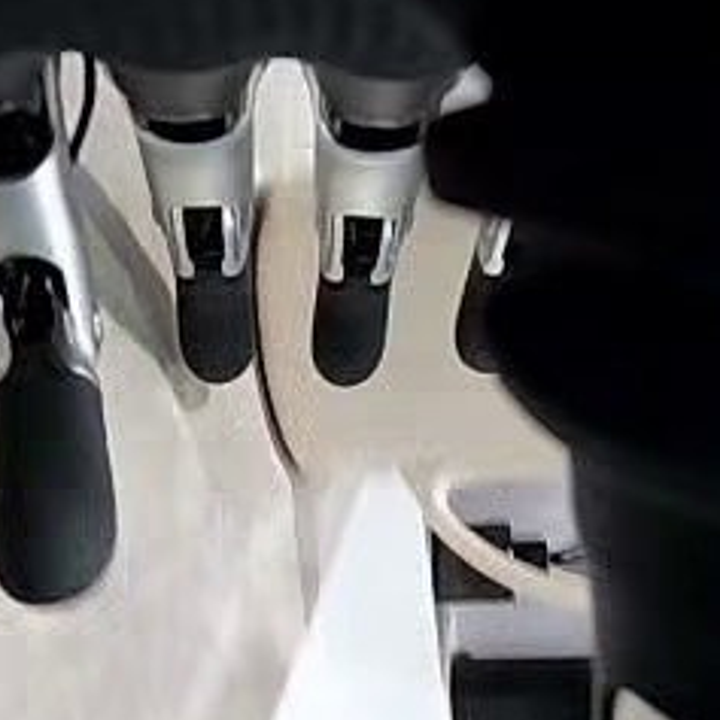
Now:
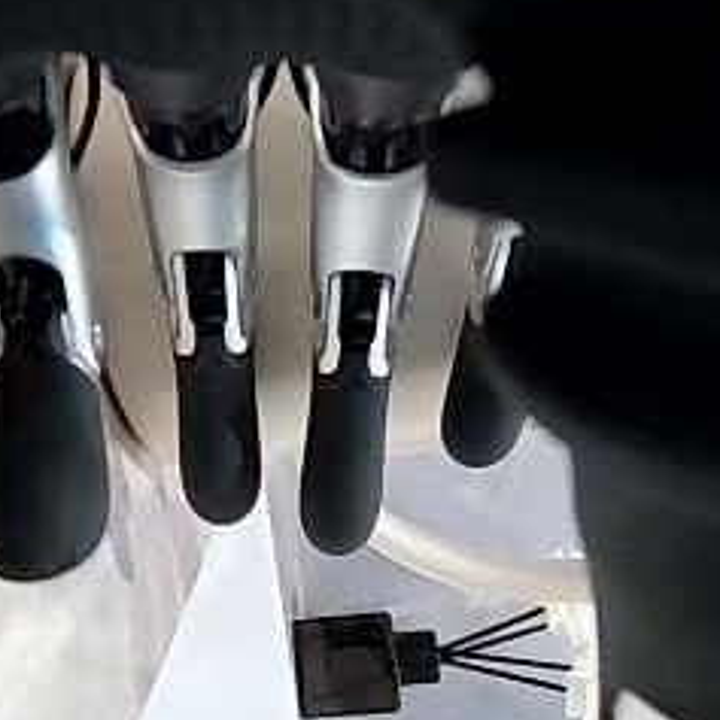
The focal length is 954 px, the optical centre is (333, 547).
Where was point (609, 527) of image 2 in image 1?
on the gripper
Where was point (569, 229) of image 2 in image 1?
on the gripper
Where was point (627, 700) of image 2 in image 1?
on the gripper
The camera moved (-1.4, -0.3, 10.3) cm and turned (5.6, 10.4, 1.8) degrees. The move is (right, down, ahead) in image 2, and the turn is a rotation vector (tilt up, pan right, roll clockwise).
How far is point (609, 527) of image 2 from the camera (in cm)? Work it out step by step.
In image 1: it moves with the camera, so can't triangulate
Estimated depth ≈ 8.5 cm
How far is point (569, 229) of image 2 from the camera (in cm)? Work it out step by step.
In image 1: it moves with the camera, so can't triangulate
Estimated depth ≈ 6.4 cm
